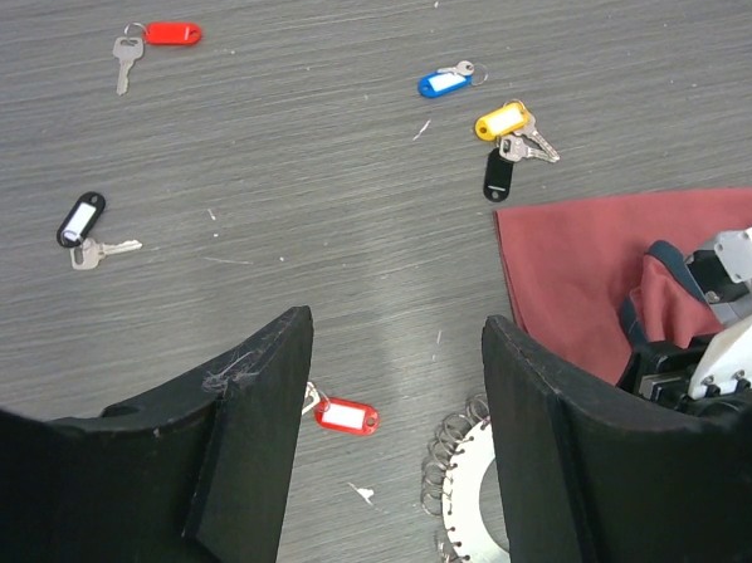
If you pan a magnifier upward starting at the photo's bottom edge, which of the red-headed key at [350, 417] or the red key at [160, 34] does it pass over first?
The red-headed key
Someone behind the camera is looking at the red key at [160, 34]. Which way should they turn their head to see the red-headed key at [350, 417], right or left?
Right
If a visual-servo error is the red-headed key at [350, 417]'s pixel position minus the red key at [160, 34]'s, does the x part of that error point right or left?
Right
